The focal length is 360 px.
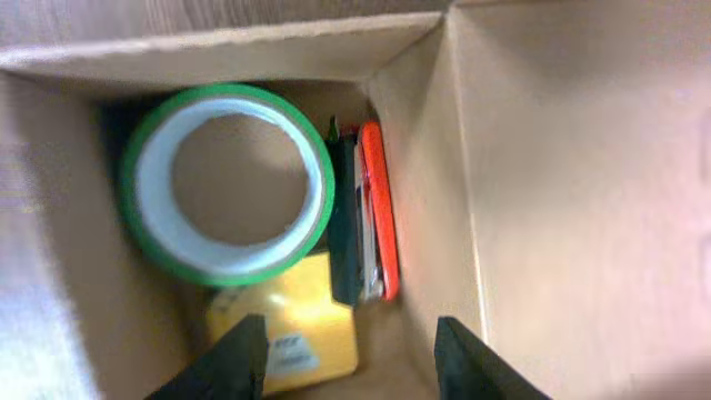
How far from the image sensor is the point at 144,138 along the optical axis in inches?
5.80

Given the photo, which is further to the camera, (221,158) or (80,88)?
(221,158)

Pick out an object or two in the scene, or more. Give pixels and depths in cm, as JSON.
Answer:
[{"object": "yellow packet", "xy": [283, 327], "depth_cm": 20.4}, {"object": "green tape roll", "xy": [228, 183], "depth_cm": 20.7}, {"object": "container", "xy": [533, 167], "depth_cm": 13.6}]

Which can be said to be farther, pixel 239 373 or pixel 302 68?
pixel 302 68

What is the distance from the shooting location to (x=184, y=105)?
0.150 meters

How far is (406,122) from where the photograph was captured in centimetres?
17.1

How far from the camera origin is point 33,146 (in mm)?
103

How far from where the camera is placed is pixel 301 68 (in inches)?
6.05

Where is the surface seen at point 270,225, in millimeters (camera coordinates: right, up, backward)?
(-49, -15, -215)

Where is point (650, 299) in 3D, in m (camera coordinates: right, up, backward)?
(0.133, -0.045, -0.159)

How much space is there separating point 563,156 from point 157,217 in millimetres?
170

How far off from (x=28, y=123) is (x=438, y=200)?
141 millimetres

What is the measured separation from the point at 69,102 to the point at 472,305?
0.548 feet

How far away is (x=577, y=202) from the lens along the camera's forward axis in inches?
5.63

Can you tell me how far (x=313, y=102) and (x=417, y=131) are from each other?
0.248ft

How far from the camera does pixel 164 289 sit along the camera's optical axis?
18.6 cm

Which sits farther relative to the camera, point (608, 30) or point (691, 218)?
point (691, 218)

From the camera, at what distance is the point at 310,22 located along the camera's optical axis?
0.357 feet
